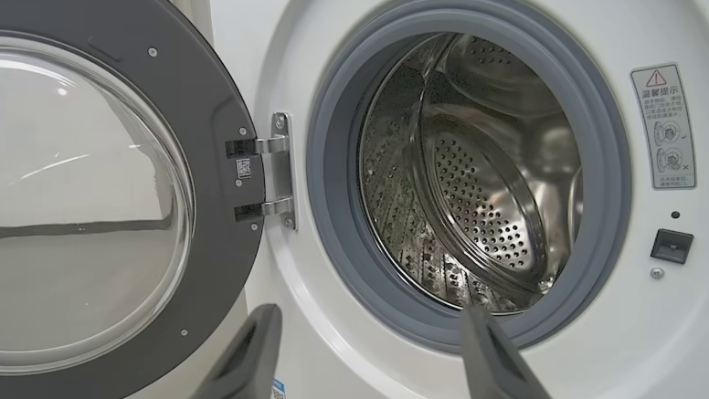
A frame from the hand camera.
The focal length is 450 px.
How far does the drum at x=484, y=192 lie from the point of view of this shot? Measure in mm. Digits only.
832
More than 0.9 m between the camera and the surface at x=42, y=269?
No
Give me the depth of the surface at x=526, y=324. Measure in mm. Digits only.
416
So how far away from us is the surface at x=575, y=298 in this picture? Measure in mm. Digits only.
383
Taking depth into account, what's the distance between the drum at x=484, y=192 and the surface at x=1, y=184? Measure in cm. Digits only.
70.0
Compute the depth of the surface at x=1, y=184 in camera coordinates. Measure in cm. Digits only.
41.9
